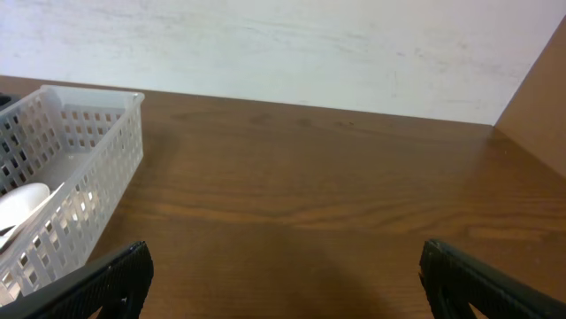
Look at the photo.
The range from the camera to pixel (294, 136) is 19.9 inches.
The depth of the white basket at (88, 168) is 9.6 inches.
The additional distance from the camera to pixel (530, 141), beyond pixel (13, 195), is 11.0 inches.
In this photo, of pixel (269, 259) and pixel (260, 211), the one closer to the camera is pixel (269, 259).
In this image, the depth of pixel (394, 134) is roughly 22.2 inches.
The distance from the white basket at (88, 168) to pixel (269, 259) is 7.3 inches.
